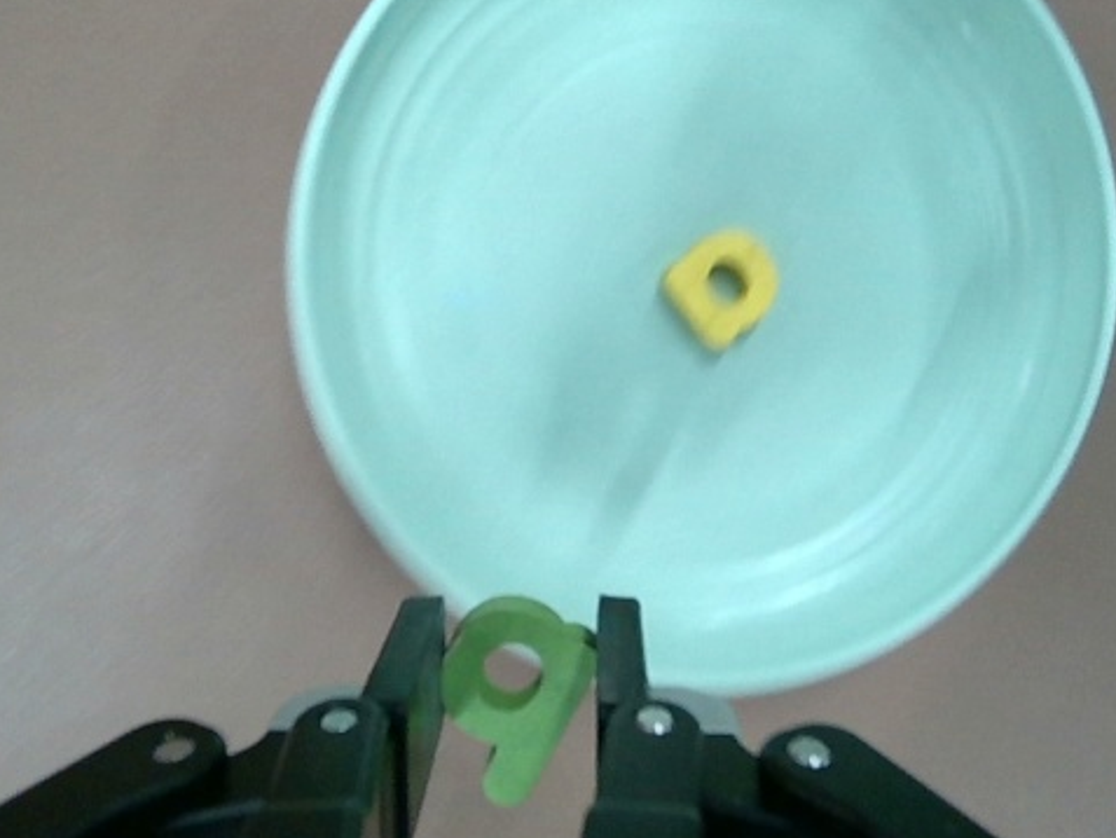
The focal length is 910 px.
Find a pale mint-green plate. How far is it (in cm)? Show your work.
Position in the image: (679, 33)
Opposite edges: (316, 105), (1097, 390)
Size in the image = sqrt((1097 - 316)^2 + (390 - 105)^2) = 831 px
Real size: about 19.9 cm
Depth = focal length * real size / size in the image = 910 * 19.9 / 831 = 21.8 cm
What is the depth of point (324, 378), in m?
0.197
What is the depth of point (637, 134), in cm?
22.5
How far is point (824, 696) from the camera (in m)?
0.248
